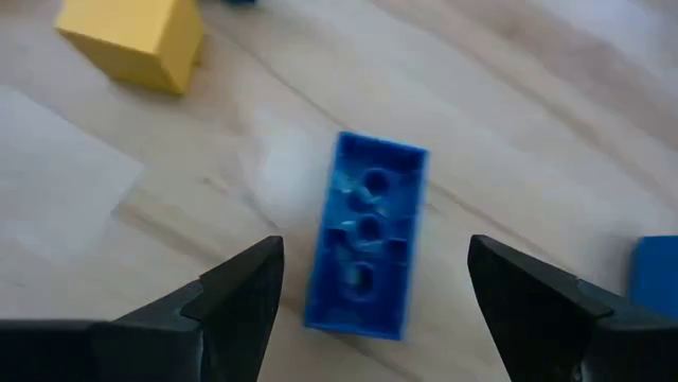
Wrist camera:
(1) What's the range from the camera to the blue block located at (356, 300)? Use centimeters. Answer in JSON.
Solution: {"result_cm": 11.7}
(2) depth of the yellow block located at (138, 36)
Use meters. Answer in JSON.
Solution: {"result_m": 0.104}
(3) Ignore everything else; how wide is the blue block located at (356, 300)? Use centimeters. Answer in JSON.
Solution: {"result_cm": 3.3}
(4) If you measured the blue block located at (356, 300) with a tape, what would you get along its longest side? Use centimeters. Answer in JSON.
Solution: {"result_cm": 6.6}
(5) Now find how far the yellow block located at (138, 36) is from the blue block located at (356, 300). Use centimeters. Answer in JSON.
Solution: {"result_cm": 10.8}
